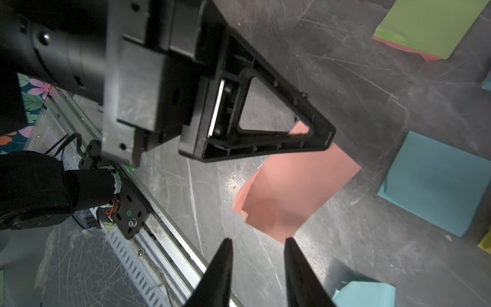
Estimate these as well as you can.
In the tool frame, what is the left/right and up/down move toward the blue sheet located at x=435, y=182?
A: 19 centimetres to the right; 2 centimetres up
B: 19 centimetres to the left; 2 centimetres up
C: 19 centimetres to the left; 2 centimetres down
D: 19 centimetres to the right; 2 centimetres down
D
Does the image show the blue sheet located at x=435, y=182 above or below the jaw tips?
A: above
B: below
A
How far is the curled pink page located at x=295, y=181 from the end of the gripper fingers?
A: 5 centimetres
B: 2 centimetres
A
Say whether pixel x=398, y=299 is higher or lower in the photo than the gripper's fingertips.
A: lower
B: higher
A
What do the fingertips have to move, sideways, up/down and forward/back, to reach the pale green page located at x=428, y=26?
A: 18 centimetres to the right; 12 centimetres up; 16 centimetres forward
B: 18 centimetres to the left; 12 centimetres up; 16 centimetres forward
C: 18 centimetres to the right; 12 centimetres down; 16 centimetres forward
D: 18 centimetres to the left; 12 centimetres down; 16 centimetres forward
A
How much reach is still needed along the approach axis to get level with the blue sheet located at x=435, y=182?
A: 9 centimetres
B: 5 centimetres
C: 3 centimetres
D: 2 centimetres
A
